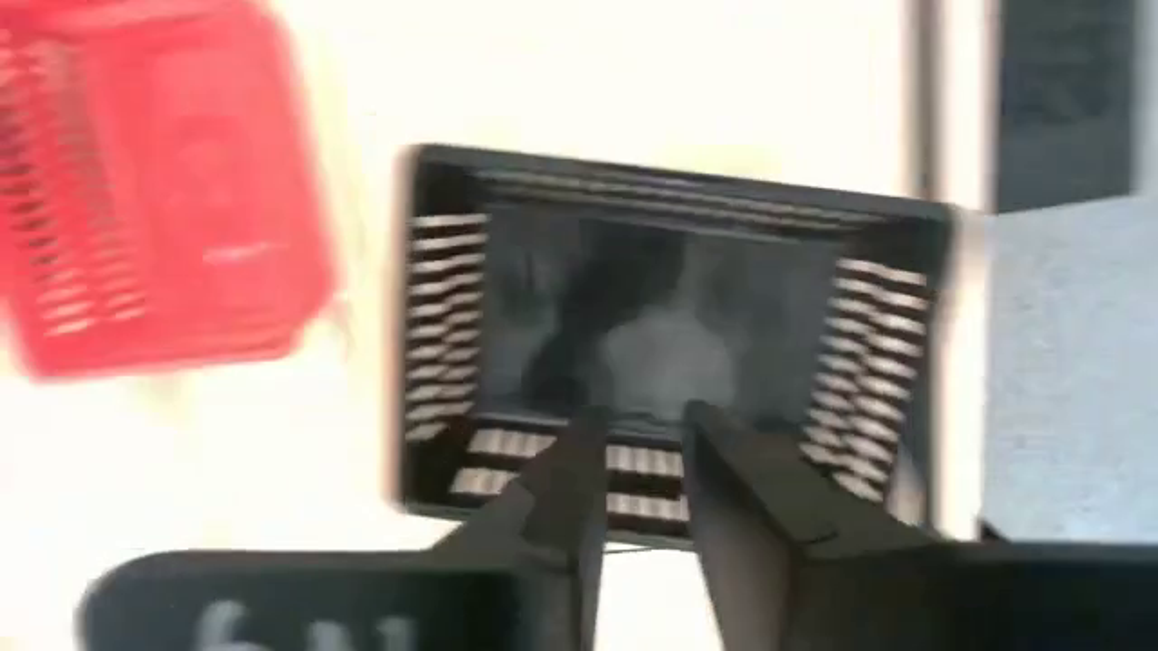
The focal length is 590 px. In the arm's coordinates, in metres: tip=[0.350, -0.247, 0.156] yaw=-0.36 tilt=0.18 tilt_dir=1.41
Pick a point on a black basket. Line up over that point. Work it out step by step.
Black basket: at (661, 326)
Where the gripper would land: (625, 310)
Gap right in the picture: about 0.015 m
Gap up in the picture: about -0.007 m
Picture right, in the arm's axes = (cos(yaw), sin(yaw)) = (cos(-0.36), sin(-0.36)) = (0.936, -0.352)
Picture up, in the arm's axes = (-sin(yaw), cos(yaw)) = (0.352, 0.936)
Move = gap right * picture right + gap up * picture up = 0.015 * (0.936, -0.352) + (-0.007) * (0.352, 0.936) = (0.012, -0.012) m
Target = tip + move = (0.350, -0.247) + (0.012, -0.012) = (0.362, -0.259) m
Distance to move = sqrt(0.012^2 + (-0.012)^2) = 0.017 m
Lined up to begin with (within 0.02 m)? 0.017 < 0.02, so yes
